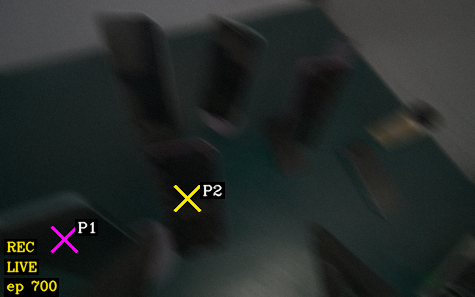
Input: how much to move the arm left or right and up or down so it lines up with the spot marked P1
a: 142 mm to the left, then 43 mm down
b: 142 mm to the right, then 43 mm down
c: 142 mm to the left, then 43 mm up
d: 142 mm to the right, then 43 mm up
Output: a: 142 mm to the left, then 43 mm down
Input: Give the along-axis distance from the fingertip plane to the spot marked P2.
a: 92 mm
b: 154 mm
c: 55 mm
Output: a: 92 mm
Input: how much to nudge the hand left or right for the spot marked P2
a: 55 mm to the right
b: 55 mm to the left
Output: b: 55 mm to the left
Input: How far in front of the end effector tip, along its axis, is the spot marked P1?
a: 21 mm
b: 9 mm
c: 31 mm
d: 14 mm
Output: c: 31 mm
